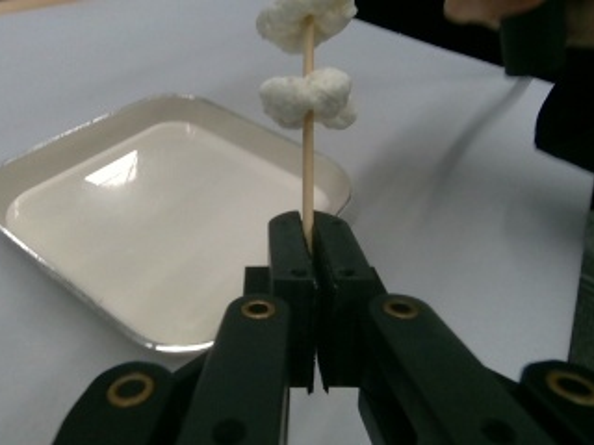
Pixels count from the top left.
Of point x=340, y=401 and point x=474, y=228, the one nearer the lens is point x=340, y=401.
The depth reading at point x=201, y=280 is 7 in.
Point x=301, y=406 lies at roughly 6 in from the camera.
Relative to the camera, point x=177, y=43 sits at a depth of 15 in.
